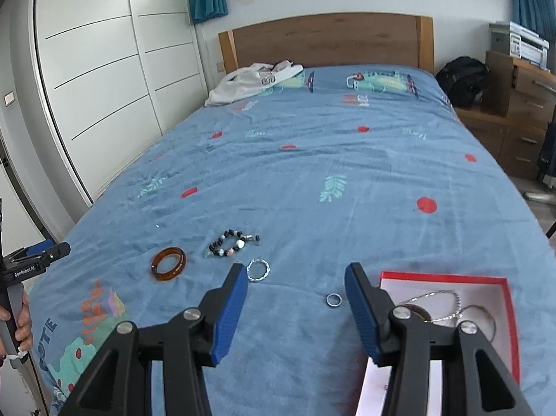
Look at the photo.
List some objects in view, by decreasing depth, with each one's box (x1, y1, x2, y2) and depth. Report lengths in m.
- white cloth: [205, 60, 303, 107], 1.278 m
- wooden drawer cabinet: [461, 117, 507, 159], 1.100 m
- black backpack: [436, 57, 489, 108], 1.044 m
- black beaded bracelet: [207, 229, 260, 257], 0.404 m
- brown bangle: [151, 247, 187, 281], 0.372 m

